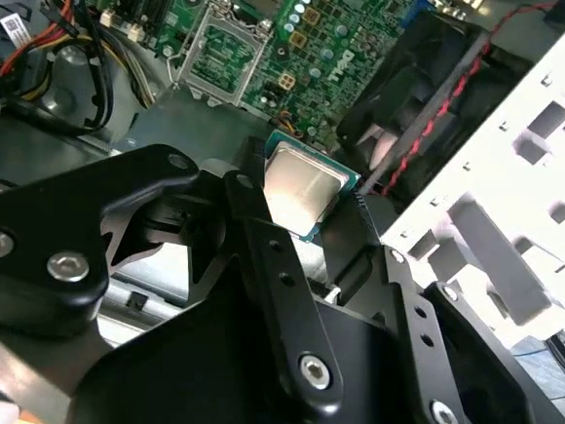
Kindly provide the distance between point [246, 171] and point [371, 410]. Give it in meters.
0.077 meters

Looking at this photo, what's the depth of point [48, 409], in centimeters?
5.8 centimeters

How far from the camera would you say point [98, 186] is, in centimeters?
8.4 centimeters

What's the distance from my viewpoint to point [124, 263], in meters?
0.099 meters

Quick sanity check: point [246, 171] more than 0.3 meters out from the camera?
no

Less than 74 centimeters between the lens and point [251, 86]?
yes

